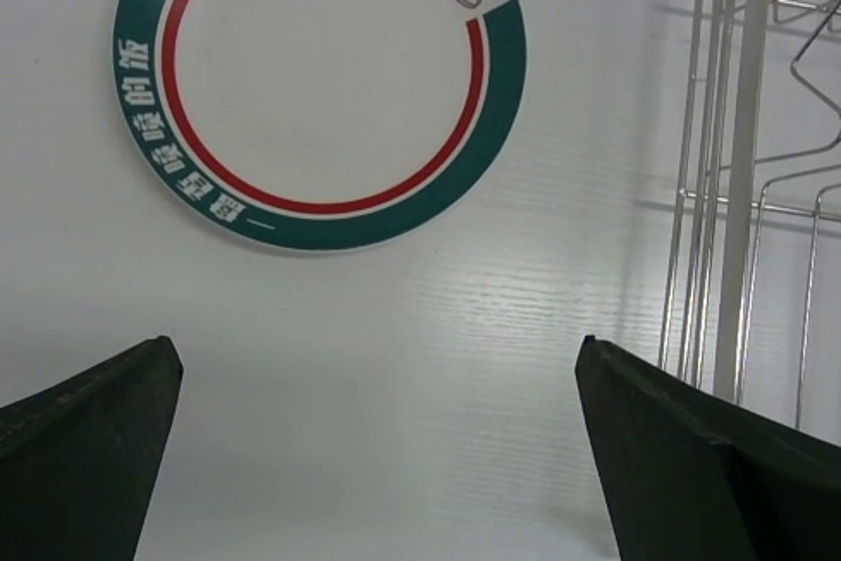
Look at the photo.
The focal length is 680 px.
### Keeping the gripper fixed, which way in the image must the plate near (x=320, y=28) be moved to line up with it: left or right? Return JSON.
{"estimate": "right"}

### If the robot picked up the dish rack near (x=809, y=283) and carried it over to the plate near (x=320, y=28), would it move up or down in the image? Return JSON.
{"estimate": "up"}

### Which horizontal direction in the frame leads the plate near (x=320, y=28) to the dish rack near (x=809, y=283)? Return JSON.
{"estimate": "right"}

